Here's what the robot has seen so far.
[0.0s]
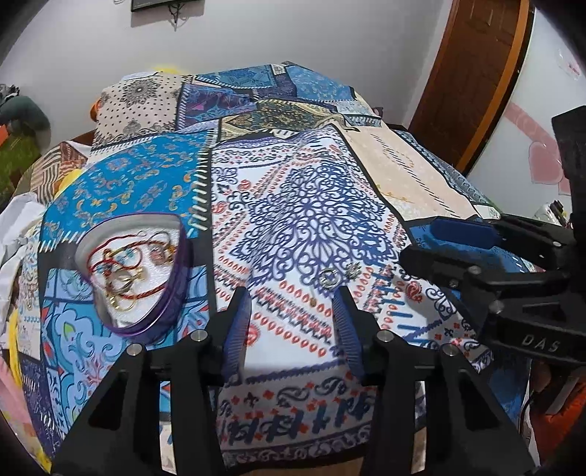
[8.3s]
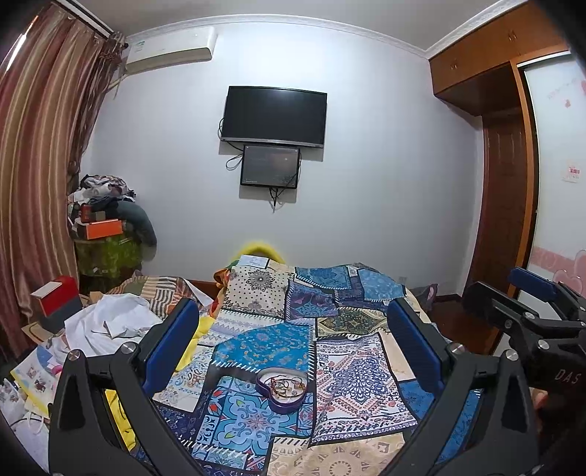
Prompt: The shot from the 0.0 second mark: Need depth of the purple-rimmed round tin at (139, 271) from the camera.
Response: 13.5 cm or so.

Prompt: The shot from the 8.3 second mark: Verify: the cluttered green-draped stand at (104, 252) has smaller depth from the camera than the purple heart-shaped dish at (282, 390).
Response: no

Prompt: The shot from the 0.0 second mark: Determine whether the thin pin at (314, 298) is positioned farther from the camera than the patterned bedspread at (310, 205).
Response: no

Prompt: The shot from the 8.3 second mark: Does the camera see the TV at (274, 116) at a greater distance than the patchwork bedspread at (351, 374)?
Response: yes

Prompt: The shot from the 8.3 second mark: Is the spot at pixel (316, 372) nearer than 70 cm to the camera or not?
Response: yes

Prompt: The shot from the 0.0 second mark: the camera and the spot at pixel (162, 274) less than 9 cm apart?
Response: no

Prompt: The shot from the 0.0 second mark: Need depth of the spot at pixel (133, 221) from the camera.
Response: About 15.3 cm.

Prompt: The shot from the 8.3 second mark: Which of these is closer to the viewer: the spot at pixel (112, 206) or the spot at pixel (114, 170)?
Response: Should be the spot at pixel (112, 206).

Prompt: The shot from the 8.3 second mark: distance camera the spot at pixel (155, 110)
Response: The camera is 138.9 cm from the spot at pixel (155, 110).

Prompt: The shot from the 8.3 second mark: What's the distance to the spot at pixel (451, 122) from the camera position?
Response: Approximately 158.2 cm.

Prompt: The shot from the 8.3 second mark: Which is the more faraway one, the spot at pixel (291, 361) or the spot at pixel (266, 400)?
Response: Looks like the spot at pixel (291, 361).

